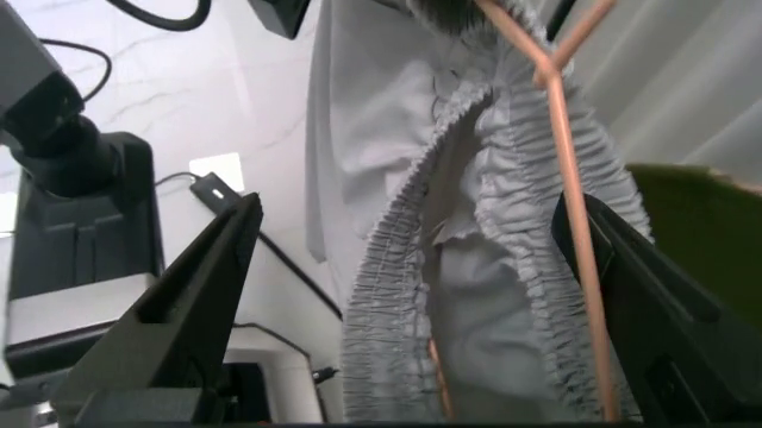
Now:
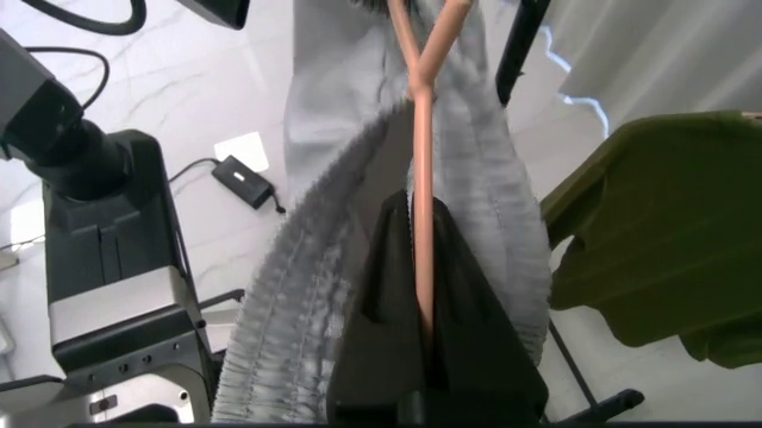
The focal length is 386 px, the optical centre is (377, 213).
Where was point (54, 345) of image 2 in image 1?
[7, 347]
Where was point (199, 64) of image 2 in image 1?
[190, 80]
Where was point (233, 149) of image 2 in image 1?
[211, 166]
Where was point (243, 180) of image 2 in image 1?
[222, 197]
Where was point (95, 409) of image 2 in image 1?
[43, 421]
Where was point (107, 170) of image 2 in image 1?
[96, 169]
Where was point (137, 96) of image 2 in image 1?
[121, 103]
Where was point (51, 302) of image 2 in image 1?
[12, 300]
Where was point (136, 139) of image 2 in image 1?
[129, 142]
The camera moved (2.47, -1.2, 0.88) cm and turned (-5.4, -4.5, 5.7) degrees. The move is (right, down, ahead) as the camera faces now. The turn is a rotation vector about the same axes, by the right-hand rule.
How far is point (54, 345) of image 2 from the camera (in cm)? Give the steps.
Same point in image 1: (7, 347)
Lens distortion: small
Corrected for the turn = (7, 347) rotated by (5.4, 4.5, -5.7) degrees = (83, 331)
Shift in x = 83 - 54 = 29 px
Pixels from centre = 83 - 377 = -294 px
Depth = (focal length * move right - pixels from centre * move ahead) / shift = (386 * 2.47 - (-294) * 0.88) / 29 = (953.42 - (-258.72)) / 29 = 1212.14 / 29 = 41.8 cm
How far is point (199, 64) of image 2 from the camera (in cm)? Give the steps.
Same point in image 1: (190, 80)
Lens distortion: small
Corrected for the turn = (190, 80) rotated by (5.4, 4.5, -5.7) degrees = (206, 62)
Shift in x = 206 - 199 = 7 px, too small to triangulate
Depth by eye ~ 152.1 cm
